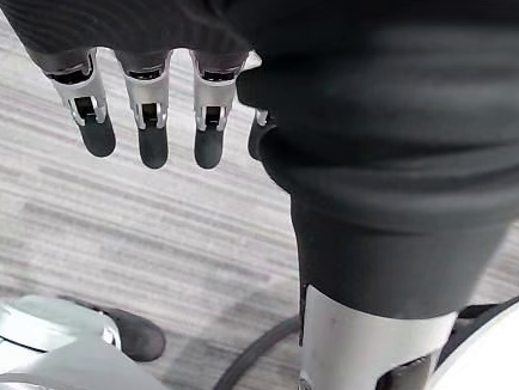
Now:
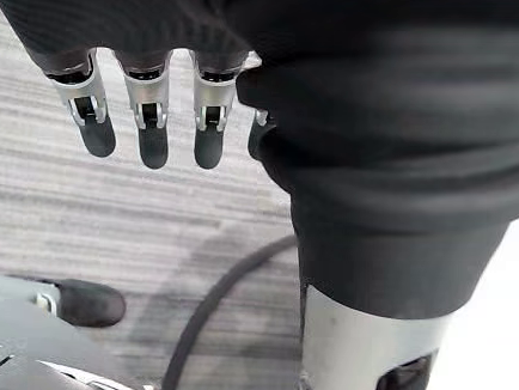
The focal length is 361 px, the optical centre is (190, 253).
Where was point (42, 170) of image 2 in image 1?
[110, 202]
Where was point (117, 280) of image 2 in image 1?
[161, 317]
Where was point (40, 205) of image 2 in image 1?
[102, 234]
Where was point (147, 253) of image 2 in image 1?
[194, 295]
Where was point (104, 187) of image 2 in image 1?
[163, 225]
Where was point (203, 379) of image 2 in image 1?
out of view
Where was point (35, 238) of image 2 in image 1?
[92, 264]
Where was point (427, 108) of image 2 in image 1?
on the gripper
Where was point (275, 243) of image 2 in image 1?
hidden
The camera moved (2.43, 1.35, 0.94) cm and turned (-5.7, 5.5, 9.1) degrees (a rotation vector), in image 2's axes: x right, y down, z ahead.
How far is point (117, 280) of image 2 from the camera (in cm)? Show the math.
In image 1: (161, 317)
Lens distortion: small
Without the rotation = (161, 317) rotated by (5.7, -5.5, -9.1) degrees = (134, 288)
Disparity in x = 134 - 117 = 17 px
Pixels from centre = 134 - 190 = -56 px
Depth = (focal length * move right - pixels from centre * move ahead) / disparity = (361 * 2.43 - (-56) * 0.94) / 17 = (877.23 - (-52.64)) / 17 = 929.87 / 17 = 54.7 cm
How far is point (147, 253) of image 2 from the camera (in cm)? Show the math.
In image 1: (194, 295)
Lens distortion: small
Without the rotation = (194, 295) rotated by (5.7, -5.5, -9.1) degrees = (163, 261)
Disparity in x = 163 - 147 = 16 px
Pixels from centre = 163 - 190 = -27 px
Depth = (focal length * move right - pixels from centre * move ahead) / disparity = (361 * 2.43 - (-27) * 0.94) / 16 = (877.23 - (-25.38)) / 16 = 902.61 / 16 = 56.4 cm
